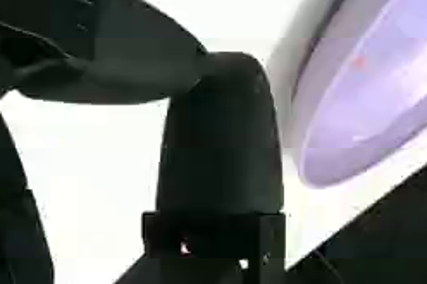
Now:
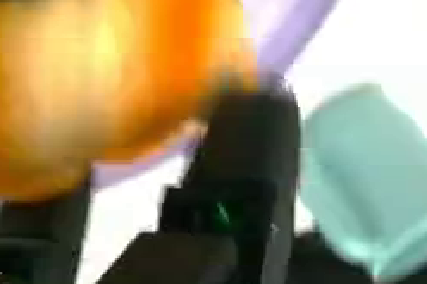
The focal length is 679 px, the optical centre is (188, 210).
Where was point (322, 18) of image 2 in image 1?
out of view
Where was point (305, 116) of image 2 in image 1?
out of view
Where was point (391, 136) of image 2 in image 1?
out of view
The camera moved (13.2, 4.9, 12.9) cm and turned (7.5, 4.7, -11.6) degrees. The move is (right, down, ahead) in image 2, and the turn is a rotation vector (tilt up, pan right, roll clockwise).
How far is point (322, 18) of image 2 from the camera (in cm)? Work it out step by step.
Match in image 1: out of view, so can't triangulate
Depth ≈ 27.9 cm
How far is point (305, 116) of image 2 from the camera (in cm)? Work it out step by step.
Match in image 1: out of view, so can't triangulate
Depth ≈ 40.1 cm
